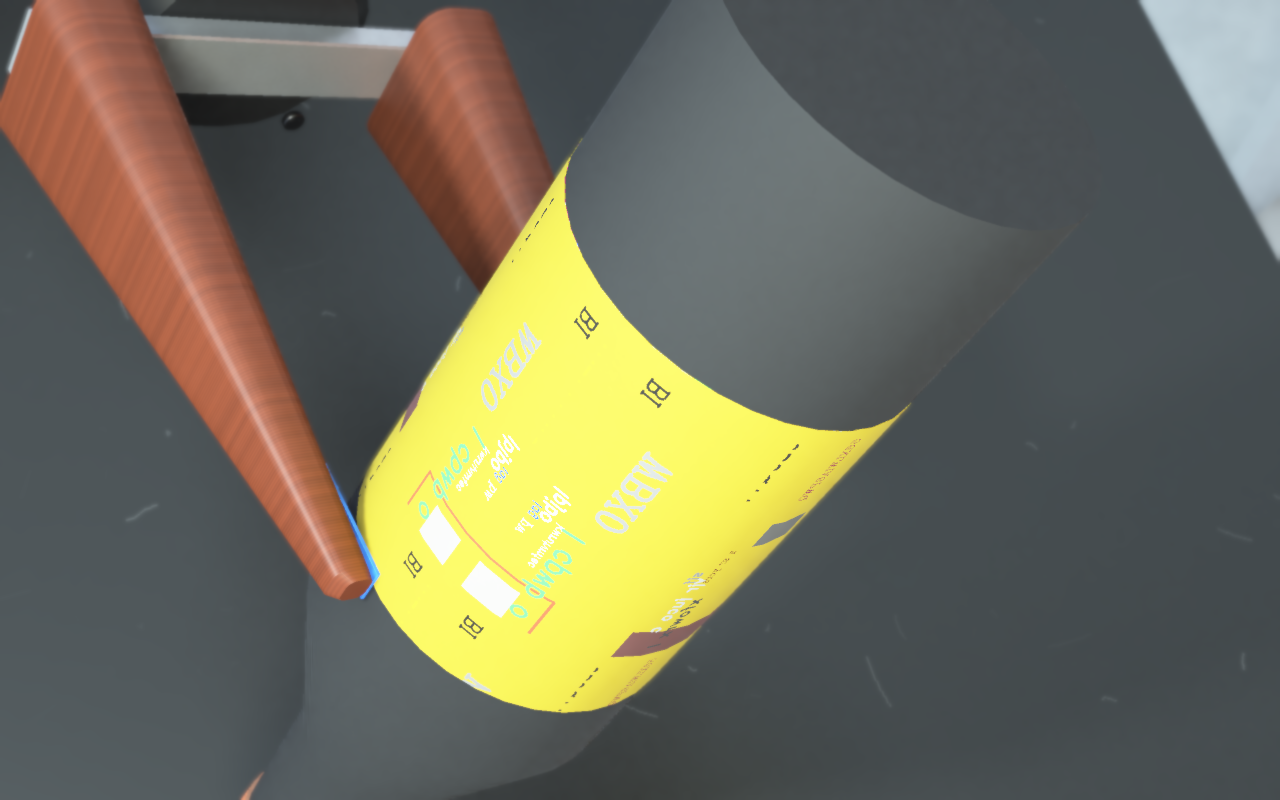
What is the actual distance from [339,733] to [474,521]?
2.61 inches

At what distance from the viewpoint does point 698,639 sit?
1.400 feet

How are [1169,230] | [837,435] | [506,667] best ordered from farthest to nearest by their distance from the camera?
[1169,230] → [506,667] → [837,435]

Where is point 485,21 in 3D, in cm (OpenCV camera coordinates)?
(-3.2, -7.9, 35.9)

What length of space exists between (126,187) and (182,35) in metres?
0.048

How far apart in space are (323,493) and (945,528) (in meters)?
0.210

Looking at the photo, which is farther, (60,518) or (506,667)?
(60,518)

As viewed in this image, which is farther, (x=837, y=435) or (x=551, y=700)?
(x=551, y=700)

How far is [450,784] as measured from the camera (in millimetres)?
295

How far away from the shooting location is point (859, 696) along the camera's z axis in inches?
16.57

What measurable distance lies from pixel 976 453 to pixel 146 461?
8.46 inches

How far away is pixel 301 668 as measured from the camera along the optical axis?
0.422 metres

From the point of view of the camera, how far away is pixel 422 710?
0.278m

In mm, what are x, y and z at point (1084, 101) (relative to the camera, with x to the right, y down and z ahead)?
(128, -86, 498)

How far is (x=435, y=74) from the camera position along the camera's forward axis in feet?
1.154

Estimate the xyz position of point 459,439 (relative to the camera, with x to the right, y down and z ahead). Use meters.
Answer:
(-0.026, 0.006, 0.253)

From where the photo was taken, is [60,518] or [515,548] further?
[60,518]

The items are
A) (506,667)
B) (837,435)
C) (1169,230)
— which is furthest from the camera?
(1169,230)

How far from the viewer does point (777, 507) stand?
0.244 metres

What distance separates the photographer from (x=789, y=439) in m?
0.230

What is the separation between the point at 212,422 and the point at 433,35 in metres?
0.107

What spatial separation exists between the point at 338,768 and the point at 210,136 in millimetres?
236

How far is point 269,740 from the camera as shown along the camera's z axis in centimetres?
41.4
